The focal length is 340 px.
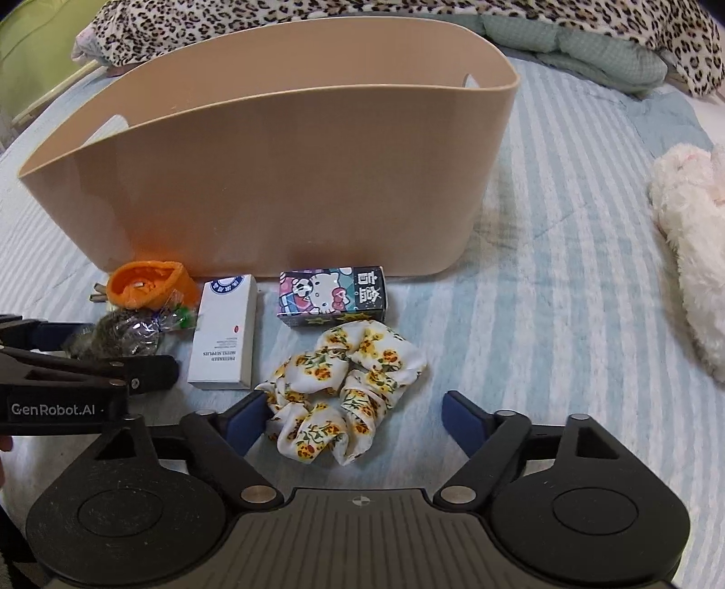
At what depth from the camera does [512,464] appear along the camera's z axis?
70 millimetres

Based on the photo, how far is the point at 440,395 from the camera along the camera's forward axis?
157 millimetres

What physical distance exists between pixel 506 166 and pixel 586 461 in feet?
0.82

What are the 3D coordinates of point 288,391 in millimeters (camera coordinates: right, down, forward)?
(-32, 32, 142)

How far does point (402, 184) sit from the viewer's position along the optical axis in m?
0.13

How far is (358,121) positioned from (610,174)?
0.29m

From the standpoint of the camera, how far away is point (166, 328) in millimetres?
162

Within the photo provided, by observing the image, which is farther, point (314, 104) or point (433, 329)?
point (433, 329)

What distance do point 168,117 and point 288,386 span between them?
120 millimetres

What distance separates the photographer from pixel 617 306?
0.563 feet

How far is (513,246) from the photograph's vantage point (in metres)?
0.20

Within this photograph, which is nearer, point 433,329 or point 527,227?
point 433,329

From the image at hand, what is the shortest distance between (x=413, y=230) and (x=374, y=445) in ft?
0.33

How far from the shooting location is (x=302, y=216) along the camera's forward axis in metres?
0.14

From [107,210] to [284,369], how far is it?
12.8cm

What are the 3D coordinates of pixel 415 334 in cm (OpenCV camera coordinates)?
(2.8, 0.8, 17.3)

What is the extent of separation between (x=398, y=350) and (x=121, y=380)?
0.413ft

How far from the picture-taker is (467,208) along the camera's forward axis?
0.477 feet

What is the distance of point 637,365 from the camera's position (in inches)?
6.01

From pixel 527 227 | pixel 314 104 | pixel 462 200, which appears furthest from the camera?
pixel 527 227

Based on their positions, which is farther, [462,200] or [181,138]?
[462,200]

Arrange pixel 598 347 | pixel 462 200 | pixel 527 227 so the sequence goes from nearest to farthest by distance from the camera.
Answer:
pixel 462 200, pixel 598 347, pixel 527 227

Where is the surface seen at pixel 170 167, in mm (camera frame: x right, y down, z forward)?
(-79, -62, 114)
